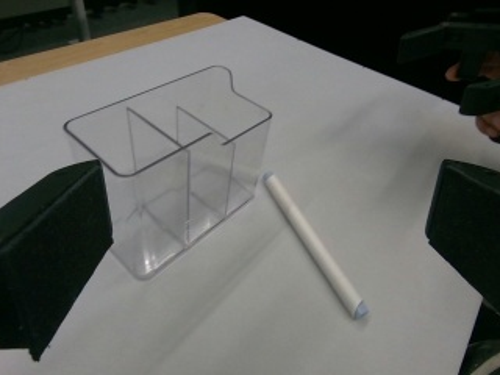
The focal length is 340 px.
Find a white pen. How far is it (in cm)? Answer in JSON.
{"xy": [344, 288], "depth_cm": 23.7}
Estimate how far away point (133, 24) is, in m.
2.047
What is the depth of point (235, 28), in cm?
58.2
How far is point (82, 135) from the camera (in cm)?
19.9
